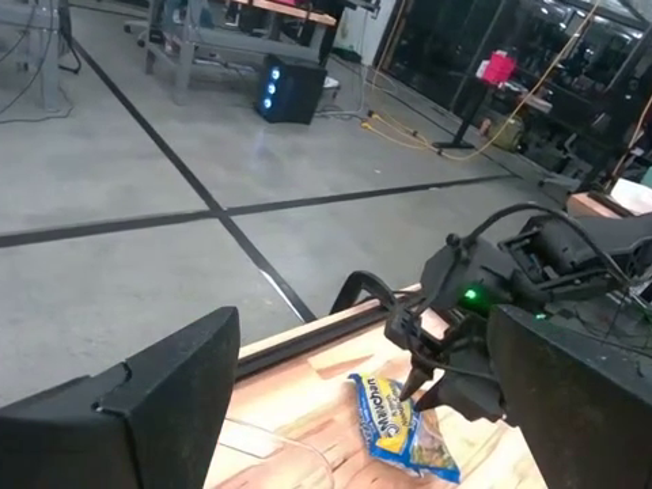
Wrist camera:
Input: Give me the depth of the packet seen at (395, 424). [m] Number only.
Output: 0.513
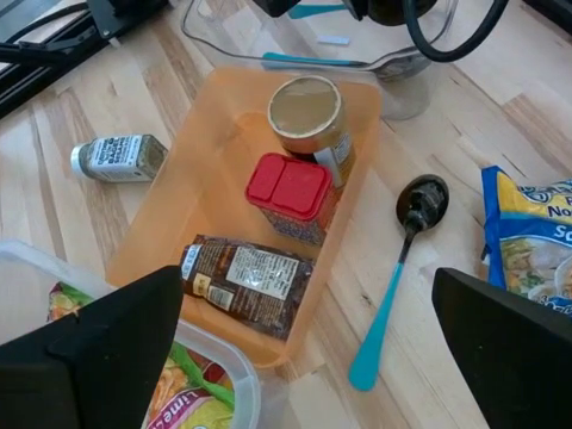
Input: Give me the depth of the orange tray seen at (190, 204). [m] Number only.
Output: 0.423
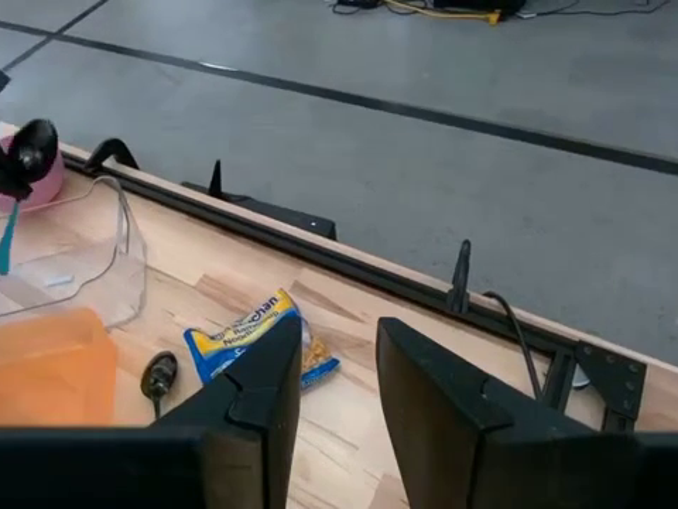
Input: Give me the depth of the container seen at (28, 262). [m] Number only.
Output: 0.631
